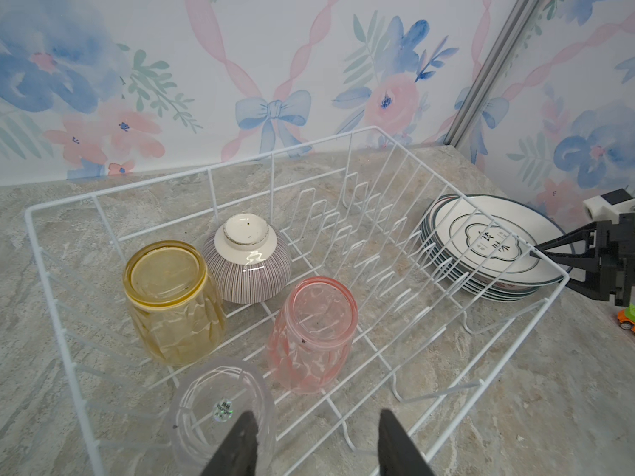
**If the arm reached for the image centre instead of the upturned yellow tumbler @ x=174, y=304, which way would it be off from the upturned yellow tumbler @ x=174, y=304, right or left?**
right

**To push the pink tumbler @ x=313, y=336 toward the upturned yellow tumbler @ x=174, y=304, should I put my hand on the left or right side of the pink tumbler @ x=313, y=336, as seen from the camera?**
right

